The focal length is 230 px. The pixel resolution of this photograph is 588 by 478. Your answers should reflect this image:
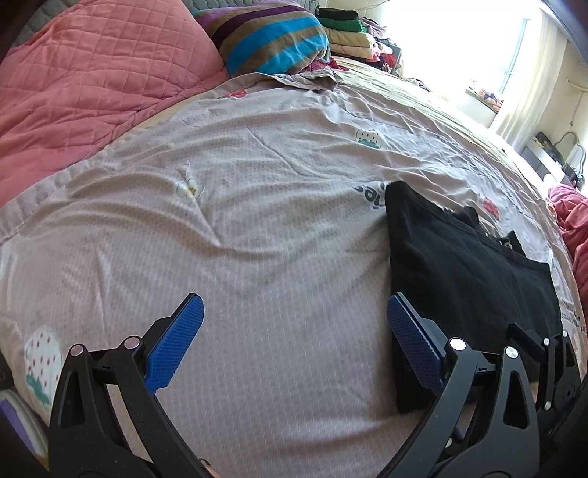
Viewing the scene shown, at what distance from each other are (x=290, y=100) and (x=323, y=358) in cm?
42.2

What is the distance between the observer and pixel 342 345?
5.58 inches

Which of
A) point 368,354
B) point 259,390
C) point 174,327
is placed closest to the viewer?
point 174,327

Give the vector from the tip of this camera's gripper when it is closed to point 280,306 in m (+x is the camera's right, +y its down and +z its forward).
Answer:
(-0.009, 0.016, 0.025)

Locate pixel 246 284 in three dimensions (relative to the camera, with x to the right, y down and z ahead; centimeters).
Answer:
(-3.4, 3.6, 16.0)

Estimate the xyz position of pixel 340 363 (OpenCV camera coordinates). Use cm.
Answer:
(3.2, 8.7, 13.3)

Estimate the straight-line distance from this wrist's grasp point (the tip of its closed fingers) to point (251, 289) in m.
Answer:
0.042

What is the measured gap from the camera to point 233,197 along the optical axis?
0.700 feet

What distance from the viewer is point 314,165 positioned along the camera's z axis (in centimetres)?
27.3

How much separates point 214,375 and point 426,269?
0.183m

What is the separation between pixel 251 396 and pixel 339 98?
54.9cm

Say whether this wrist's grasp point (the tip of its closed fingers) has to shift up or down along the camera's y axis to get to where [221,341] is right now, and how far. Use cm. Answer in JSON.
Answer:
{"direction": "down", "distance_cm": 3.4}

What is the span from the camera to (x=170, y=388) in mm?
101

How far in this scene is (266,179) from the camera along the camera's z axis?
24.0 cm

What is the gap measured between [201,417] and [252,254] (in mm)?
128

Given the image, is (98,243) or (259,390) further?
(98,243)

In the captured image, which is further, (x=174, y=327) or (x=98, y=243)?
(x=98, y=243)

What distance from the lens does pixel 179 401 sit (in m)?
0.097

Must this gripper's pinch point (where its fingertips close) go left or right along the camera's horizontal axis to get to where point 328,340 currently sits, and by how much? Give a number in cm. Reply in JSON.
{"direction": "right", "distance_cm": 2.4}

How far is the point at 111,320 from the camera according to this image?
0.383 feet

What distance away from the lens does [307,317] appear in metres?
0.152

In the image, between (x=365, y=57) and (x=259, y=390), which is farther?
(x=365, y=57)

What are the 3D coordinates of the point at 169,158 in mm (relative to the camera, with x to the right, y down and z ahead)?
(-148, -90, 230)

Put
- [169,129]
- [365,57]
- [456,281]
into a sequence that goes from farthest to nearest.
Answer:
[365,57] > [169,129] > [456,281]

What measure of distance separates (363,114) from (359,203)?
0.303m

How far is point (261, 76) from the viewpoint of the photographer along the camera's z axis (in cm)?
41.5

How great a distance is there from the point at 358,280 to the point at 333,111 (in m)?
0.351
